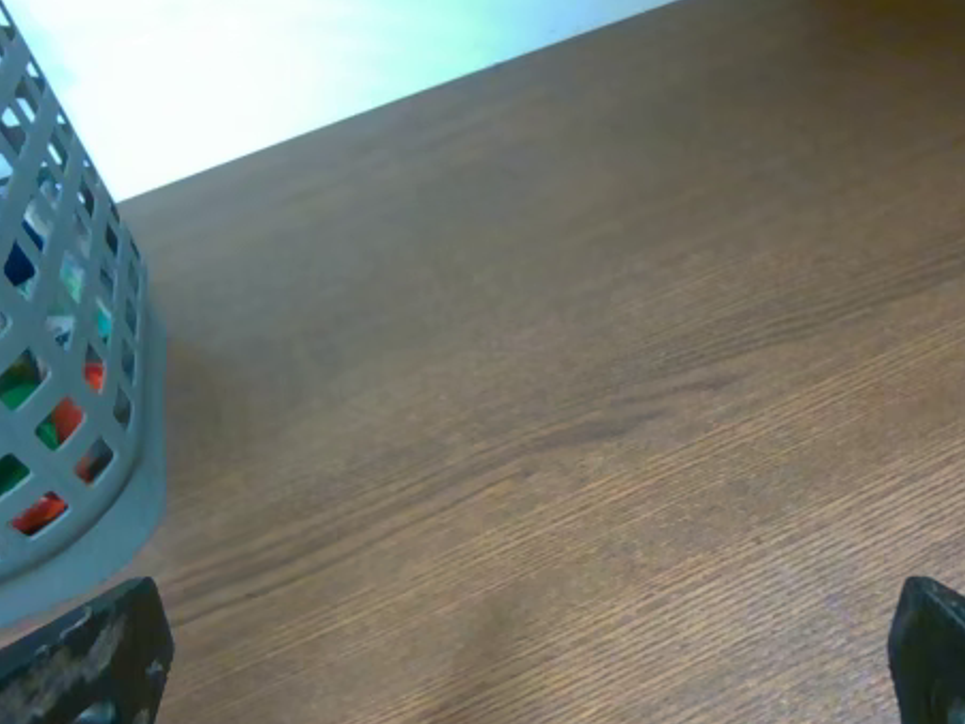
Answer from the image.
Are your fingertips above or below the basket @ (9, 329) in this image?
Below.
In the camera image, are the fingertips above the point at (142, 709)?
Yes.
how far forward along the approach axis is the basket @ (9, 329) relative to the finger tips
5 inches.
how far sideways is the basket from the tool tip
Left: 7 inches.
